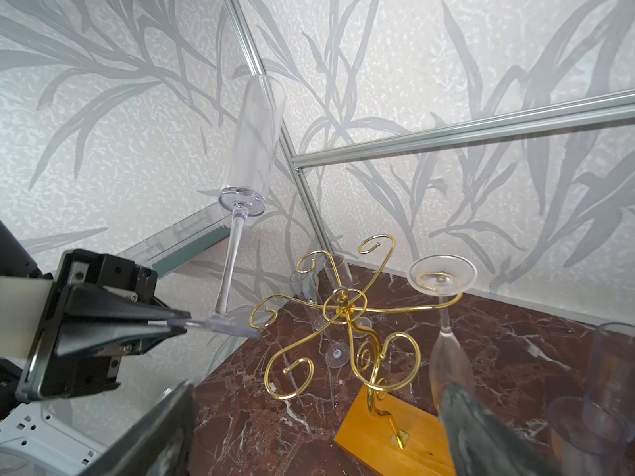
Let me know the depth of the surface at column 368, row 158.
75 centimeters
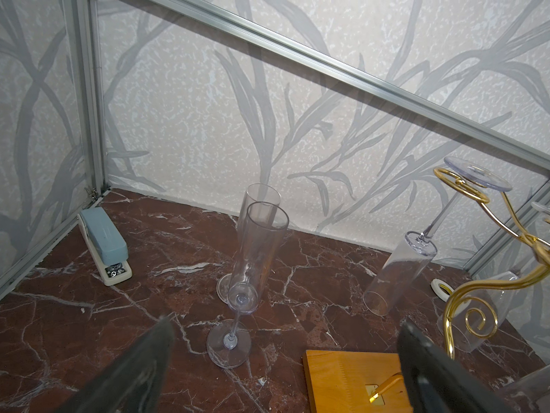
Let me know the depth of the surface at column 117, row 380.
7 centimeters
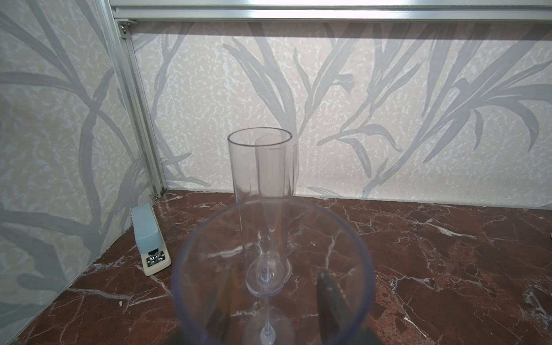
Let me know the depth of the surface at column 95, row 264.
33 centimeters
